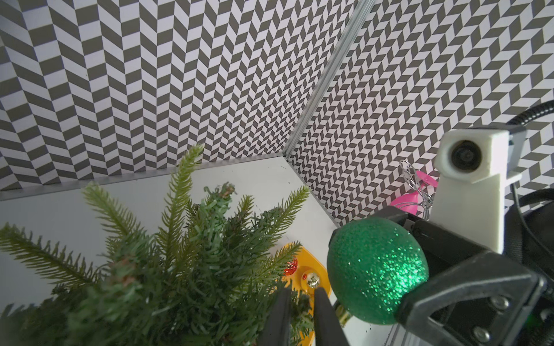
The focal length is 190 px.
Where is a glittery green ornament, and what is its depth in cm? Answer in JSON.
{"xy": [378, 267], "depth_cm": 10.0}
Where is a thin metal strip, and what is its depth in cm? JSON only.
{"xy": [355, 26], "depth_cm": 58.5}
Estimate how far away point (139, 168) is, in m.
0.50
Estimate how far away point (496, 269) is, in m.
0.10
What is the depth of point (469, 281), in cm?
10.0
